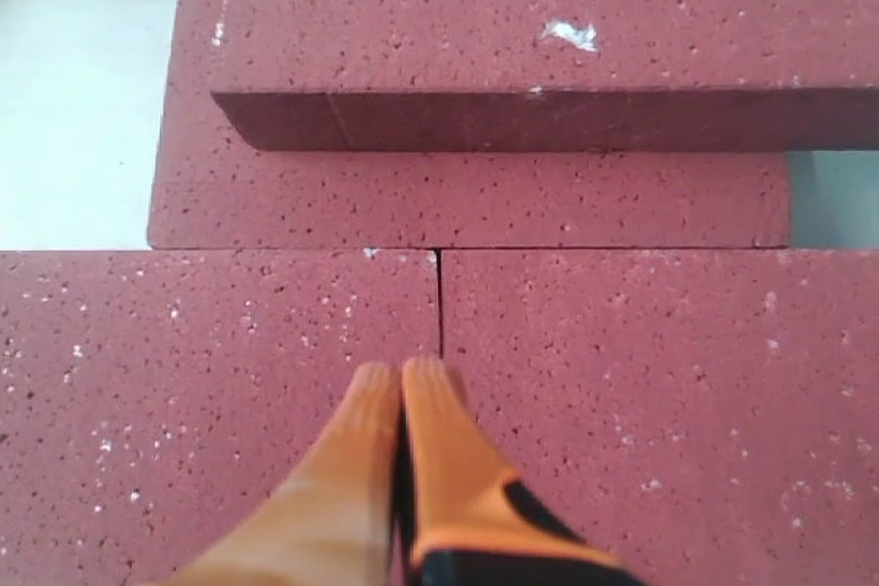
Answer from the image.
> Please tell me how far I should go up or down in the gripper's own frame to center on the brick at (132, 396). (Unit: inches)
Go 2.9 inches down.
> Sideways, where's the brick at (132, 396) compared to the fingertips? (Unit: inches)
3.7 inches to the left.
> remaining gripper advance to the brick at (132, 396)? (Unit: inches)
That'd be 4.6 inches.
